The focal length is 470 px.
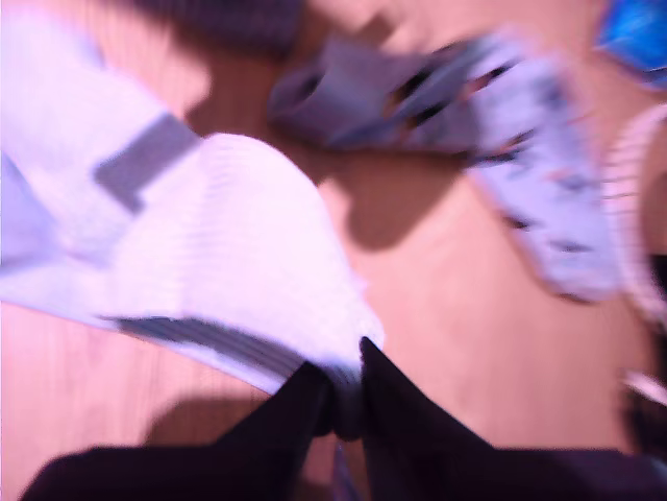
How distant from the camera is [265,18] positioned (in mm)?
246

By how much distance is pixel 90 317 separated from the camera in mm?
199

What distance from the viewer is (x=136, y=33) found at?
9.20 inches

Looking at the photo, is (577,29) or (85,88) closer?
(85,88)

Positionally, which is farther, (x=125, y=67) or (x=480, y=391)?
(x=480, y=391)

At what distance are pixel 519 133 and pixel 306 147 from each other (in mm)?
123

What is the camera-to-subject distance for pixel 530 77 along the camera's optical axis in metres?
0.264

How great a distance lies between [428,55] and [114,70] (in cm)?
15.2

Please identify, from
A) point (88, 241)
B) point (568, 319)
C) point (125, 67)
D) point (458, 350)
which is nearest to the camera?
point (88, 241)

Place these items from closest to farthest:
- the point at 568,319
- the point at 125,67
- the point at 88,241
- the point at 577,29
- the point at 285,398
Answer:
1. the point at 285,398
2. the point at 88,241
3. the point at 125,67
4. the point at 568,319
5. the point at 577,29

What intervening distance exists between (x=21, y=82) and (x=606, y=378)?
35.3 cm

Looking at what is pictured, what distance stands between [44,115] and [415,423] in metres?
0.171

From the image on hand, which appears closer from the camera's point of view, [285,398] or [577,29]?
[285,398]

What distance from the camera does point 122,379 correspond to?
0.204 metres

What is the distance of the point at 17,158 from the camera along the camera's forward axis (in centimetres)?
17.3

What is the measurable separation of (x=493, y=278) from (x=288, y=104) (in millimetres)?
158

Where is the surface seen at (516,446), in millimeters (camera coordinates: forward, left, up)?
(275, -102, -112)

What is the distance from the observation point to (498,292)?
28.9 centimetres

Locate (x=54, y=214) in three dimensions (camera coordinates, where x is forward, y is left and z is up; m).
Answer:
(0.175, 0.106, 0.014)

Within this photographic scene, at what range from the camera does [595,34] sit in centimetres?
36.5

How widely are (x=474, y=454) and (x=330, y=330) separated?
2.39 inches

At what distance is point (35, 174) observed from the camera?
172mm

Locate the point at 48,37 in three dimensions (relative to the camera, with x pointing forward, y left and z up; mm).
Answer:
(189, 117, 87)
